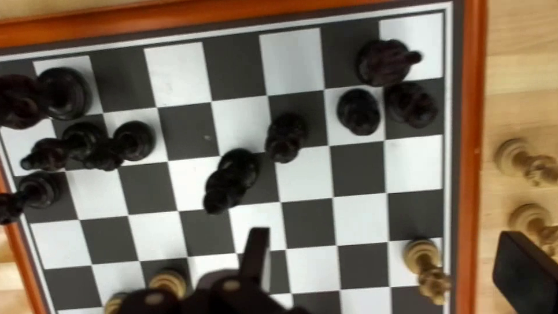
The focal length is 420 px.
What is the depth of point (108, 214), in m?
0.33
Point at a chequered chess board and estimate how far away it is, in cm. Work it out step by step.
Location: (203, 81)
Opposite edges: (21, 220), (455, 168)
Span in pixels = √((455 - 21)² + (220 - 168)²) = 437 px
True span ≈ 33.4 cm
Distance from the camera = focal length × true span / span in pixels = 420 × 33.4 / 437 = 32.1 cm
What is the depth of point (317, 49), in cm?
28.3
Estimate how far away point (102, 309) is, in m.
0.36
